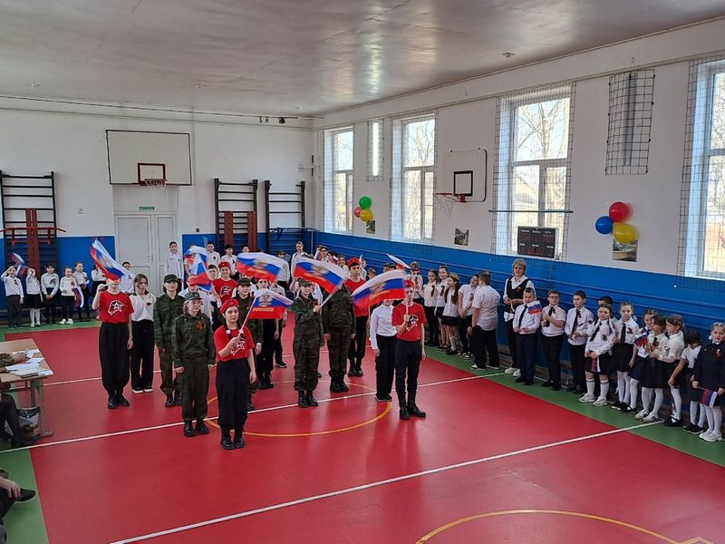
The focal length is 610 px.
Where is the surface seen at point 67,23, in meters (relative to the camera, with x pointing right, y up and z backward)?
(-3.81, 3.21, -7.94)

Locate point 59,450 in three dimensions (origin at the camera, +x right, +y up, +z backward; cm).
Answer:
(-341, -201, -692)

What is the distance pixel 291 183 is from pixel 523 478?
43.1ft

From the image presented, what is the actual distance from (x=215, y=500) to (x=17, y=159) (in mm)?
11914

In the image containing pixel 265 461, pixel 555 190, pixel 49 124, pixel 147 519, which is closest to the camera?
pixel 147 519

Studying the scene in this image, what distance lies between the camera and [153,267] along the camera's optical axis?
16500 millimetres

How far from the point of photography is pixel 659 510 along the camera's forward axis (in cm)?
567

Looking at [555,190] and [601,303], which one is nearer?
[601,303]

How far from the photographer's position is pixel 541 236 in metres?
10.5

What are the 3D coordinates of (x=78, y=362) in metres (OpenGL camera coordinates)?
(-4.99, -1.58, -10.80)

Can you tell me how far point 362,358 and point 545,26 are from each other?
606cm

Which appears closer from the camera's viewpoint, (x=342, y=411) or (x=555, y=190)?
(x=342, y=411)

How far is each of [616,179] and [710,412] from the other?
11.8 ft

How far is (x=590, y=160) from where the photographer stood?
379 inches

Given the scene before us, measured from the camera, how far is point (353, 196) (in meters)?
16.1

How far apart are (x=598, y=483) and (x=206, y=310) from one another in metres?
5.65

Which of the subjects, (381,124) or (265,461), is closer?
(265,461)

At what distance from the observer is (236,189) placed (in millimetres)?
17219

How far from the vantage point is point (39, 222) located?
48.2ft

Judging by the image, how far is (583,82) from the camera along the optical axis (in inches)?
380

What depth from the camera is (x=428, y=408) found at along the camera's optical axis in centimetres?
841

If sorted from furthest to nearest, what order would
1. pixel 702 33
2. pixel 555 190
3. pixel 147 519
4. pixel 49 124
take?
pixel 49 124
pixel 555 190
pixel 702 33
pixel 147 519

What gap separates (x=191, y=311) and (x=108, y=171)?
9.99 meters
